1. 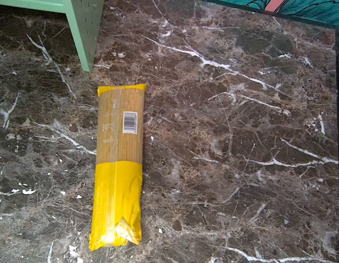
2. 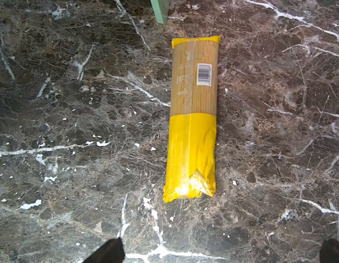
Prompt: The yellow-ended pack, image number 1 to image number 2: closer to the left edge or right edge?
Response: right edge

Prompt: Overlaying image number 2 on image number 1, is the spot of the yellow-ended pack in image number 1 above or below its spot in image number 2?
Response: below

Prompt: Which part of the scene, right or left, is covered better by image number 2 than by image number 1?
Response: left

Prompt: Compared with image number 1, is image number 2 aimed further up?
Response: no

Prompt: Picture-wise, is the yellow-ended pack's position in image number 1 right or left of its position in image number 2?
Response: left

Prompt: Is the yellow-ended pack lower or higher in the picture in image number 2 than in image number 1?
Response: higher

